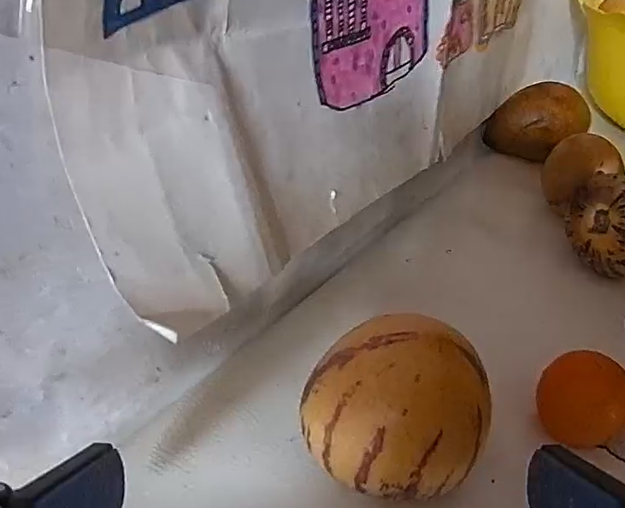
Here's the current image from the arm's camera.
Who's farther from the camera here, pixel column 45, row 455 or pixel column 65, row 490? pixel column 45, row 455
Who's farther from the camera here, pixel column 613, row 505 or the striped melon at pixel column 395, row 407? striped melon at pixel column 395, row 407
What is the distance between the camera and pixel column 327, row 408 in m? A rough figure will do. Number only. 0.16
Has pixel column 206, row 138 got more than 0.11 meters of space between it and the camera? Yes.
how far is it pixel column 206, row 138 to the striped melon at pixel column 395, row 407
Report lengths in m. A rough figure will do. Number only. 0.08
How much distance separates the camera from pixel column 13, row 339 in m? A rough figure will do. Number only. 0.14
